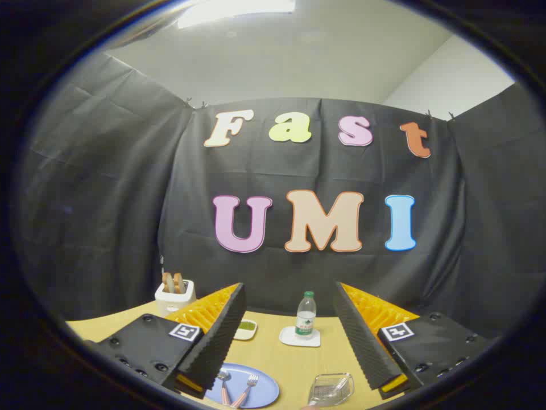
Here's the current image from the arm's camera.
The image puts pixel (359, 152) at a depth of 899 mm.
The image puts pixel (215, 81) at a depth of 1745 mm.
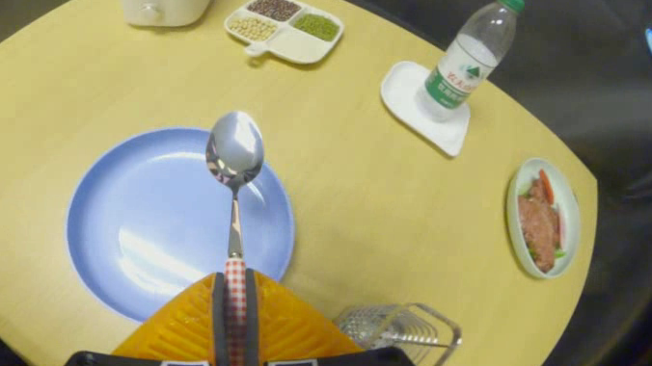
The image puts the counter @ (19, 102) at a depth of 260 mm.
The image puts pixel (89, 61) at a depth of 317 mm.
